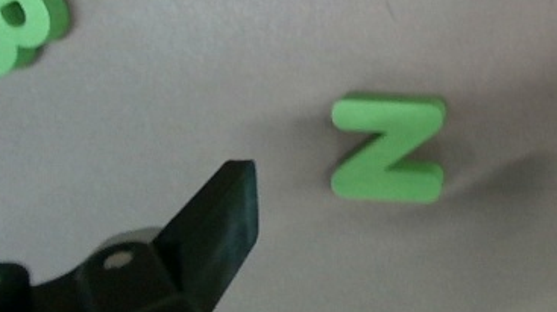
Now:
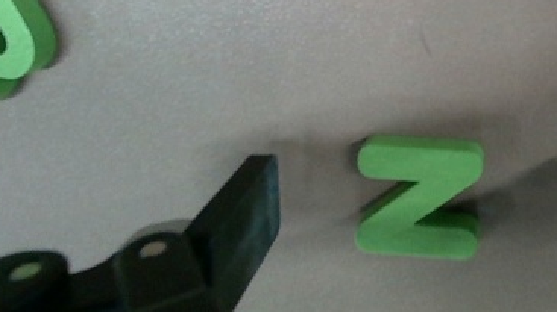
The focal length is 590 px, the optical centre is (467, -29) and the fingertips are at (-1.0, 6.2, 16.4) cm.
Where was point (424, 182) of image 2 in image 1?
[390, 133]
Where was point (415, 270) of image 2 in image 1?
[387, 215]
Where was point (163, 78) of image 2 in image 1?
[162, 46]
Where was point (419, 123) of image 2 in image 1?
[388, 81]
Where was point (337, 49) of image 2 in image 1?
[314, 16]
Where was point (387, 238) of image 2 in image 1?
[360, 184]
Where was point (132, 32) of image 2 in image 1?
[134, 7]
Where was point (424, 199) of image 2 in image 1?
[391, 148]
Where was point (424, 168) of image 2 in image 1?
[390, 121]
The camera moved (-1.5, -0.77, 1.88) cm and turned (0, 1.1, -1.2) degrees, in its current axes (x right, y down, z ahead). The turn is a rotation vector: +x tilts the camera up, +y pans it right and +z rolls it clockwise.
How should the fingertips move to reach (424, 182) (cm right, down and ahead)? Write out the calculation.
Same point in image 1: (390, 133)
Lens distortion: small
With the camera's turn undone = (390, 133) rotated by (0, -1.1, 1.2) degrees = (375, 132)
Shift in y = 132 - 182 = -50 px
Pixels from centre = 132 - (-29) = 161 px
Depth = (focal length * move down - pixels from centre * move ahead) / shift = (590 * (-0.77) - 161 * 1.88) / (-50) = (-454.3 - 302.68) / (-50) = -756.98 / (-50) = 15.1 cm
Right of the camera = (x - centre x) * depth / focal length = (424 - 467) * 15.1 / 590 = -1.1 cm
Down from the camera = (y - centre y) * depth / focal length = (182 - (-29)) * 15.1 / 590 = 5.4 cm
Offset = (right, down, depth) - fingertips = (-1.1, 5.4, 15.1) - (-1.0, 6.2, 16.4) = (-0.1, -0.8, -1.3) cm
Between the fingers? yes
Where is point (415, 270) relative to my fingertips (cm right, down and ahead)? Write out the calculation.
Same point in image 1: (387, 215)
Lens distortion: small
With the camera's turn undone = (387, 215) rotated by (0, -1.1, 1.2) degrees = (370, 214)
Shift in y = 214 - 270 = -56 px
Pixels from centre = 214 - (-29) = 243 px
Depth = (focal length * move down - pixels from centre * move ahead) / shift = (590 * (-0.77) - 243 * 1.88) / (-56) = (-454.3 - 456.84) / (-56) = -911.14 / (-56) = 16.3 cm
Right of the camera = (x - centre x) * depth / focal length = (415 - 467) * 16.3 / 590 = -1.4 cm
Down from the camera = (y - centre y) * depth / focal length = (270 - (-29)) * 16.3 / 590 = 8.3 cm
Offset = (right, down, depth) - fingertips = (-1.4, 8.3, 16.3) - (-1.0, 6.2, 16.4) = (-0.4, 2.1, -0.1) cm
Between the fingers? no
